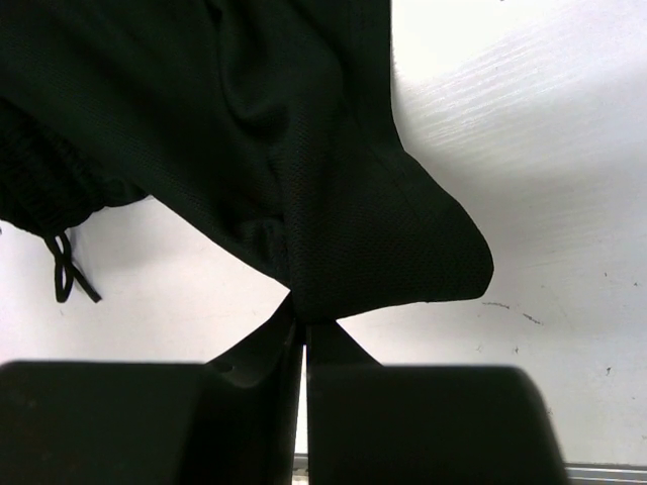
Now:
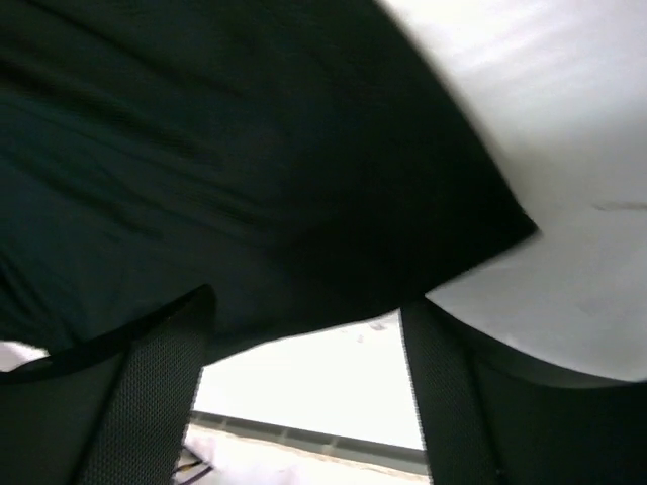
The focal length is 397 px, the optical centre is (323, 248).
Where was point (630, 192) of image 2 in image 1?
[494, 298]
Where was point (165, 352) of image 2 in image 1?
on the gripper
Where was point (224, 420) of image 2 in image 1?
hidden
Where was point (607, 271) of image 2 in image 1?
[487, 330]
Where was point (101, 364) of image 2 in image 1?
on the gripper
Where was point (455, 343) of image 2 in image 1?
on the gripper
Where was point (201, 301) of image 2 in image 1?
on the gripper
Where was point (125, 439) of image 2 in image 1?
on the gripper
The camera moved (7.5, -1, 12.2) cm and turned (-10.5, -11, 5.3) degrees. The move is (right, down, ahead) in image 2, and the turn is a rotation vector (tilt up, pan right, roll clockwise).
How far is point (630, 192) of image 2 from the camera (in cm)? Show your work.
In image 1: (494, 298)
Lens distortion: small
With the camera's turn undone = (494, 298) rotated by (10.5, 11, -5.3) degrees = (594, 205)
Disparity in x = 594 - 630 = -36 px
Pixels from centre = 594 - 323 = 271 px
Depth = (focal length × move right - pixels from centre × move ahead) / disparity = (397 × 7.5 - 271 × 12.2) / (-36) = (2977.5 - 3306.2) / (-36) = -328.7 / (-36) = 9.1 cm
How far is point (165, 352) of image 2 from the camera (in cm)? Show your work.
In image 1: it moves with the camera, so can't triangulate
Depth by eye ≈ 10.2 cm
